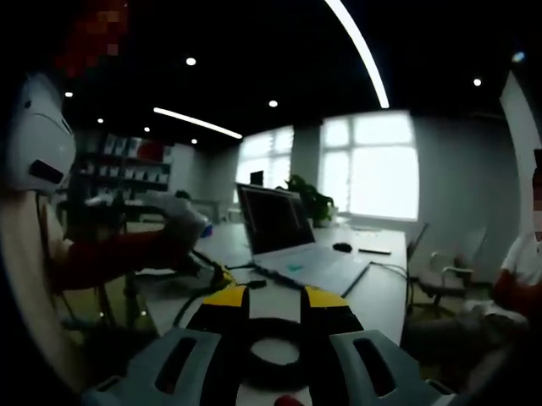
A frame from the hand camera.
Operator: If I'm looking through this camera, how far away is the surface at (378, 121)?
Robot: 241.6 centimeters.
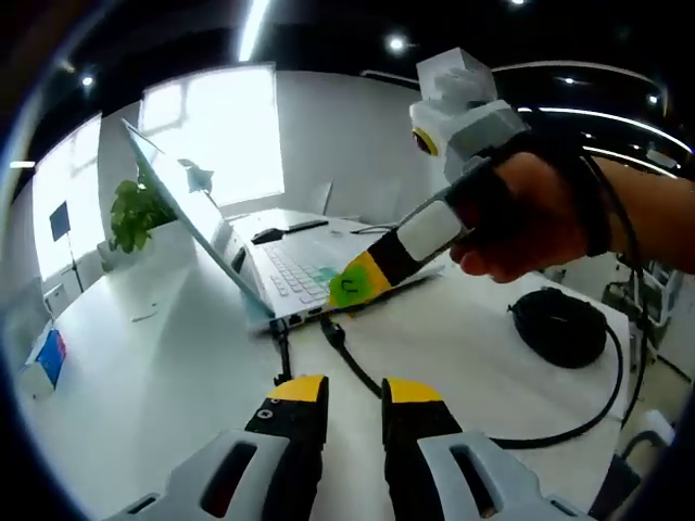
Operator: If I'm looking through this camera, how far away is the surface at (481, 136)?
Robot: 9.7 centimeters.
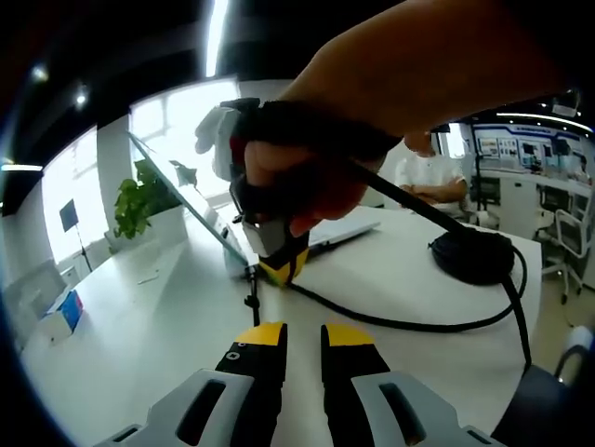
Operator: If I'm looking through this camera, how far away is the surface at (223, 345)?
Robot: 14.6 centimeters.
